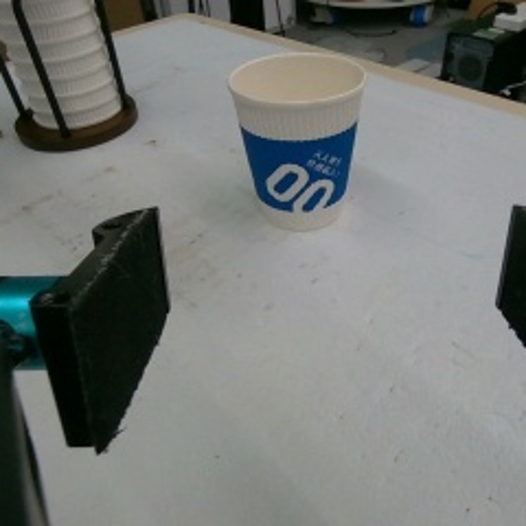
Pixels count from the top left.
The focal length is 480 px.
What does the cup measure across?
About 6.4 centimetres
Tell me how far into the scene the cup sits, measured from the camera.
About 26.2 centimetres
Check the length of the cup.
About 11.1 centimetres
